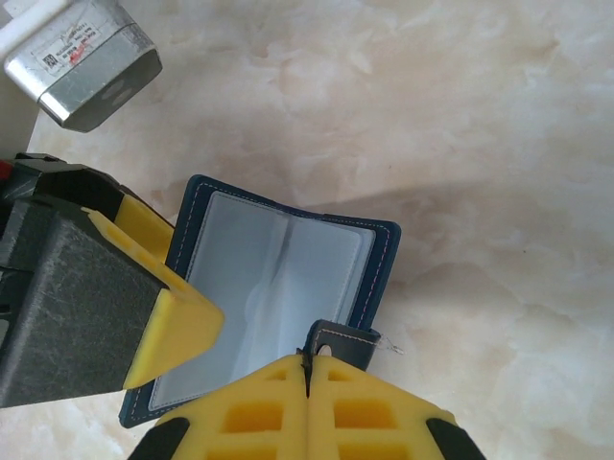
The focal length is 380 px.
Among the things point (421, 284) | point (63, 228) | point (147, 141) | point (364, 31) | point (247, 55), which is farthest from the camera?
point (147, 141)

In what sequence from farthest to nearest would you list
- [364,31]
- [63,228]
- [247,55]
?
[247,55], [364,31], [63,228]

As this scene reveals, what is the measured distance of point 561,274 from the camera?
15.6 centimetres

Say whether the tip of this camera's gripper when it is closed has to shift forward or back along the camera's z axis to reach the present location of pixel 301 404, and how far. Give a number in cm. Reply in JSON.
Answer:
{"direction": "back", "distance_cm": 2.6}

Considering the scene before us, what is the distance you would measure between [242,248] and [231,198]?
24 mm

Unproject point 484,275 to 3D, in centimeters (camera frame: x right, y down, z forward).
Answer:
(7.9, 1.9, 16.8)

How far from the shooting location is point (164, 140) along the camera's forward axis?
0.260m

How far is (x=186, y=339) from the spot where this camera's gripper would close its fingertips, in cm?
5.6

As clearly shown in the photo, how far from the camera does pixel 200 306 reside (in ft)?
0.427

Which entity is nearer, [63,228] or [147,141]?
[63,228]

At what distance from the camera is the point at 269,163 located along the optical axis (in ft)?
0.730

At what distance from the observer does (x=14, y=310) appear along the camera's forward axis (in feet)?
0.357

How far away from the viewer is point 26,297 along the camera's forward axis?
0.344 ft

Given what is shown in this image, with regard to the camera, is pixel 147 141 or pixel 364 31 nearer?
pixel 364 31

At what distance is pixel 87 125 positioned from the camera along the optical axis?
0.445ft

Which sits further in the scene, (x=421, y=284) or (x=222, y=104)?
(x=222, y=104)

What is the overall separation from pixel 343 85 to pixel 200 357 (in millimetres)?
158

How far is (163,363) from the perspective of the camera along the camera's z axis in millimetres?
124

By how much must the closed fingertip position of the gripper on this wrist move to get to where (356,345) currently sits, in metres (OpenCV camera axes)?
(0.014, -0.002, 0.020)

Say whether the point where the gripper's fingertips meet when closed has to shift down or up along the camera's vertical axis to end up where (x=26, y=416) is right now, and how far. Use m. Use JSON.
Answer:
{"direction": "down", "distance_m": 0.104}

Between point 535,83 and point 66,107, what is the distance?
0.189 m

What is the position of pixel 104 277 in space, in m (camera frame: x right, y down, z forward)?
(-0.059, 0.013, 0.109)

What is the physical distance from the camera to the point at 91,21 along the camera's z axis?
0.118 m

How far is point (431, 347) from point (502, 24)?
0.157 m

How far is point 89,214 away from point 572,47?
0.206m

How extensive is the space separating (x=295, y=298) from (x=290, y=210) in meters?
0.047

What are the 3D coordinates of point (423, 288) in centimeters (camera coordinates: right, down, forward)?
(5.5, 2.6, 17.8)
